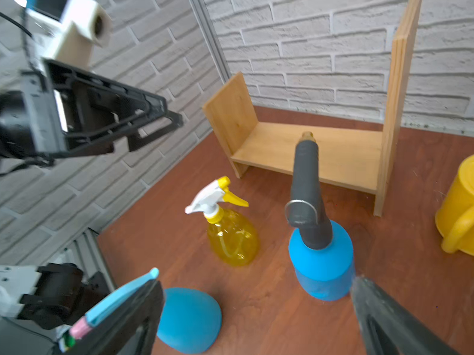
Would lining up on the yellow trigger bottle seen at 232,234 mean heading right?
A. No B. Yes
A
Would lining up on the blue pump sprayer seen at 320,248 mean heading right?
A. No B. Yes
B
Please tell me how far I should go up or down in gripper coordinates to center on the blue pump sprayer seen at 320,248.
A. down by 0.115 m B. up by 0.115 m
A
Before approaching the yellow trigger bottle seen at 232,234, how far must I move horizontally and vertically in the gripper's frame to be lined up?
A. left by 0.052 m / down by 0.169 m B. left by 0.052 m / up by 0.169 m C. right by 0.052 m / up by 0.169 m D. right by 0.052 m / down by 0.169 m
A
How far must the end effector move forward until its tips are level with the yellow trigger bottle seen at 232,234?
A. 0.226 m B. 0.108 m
A
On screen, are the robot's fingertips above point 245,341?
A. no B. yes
B
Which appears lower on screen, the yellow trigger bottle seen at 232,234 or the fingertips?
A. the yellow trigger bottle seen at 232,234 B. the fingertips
B
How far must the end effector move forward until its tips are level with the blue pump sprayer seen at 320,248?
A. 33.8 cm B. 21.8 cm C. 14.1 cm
C
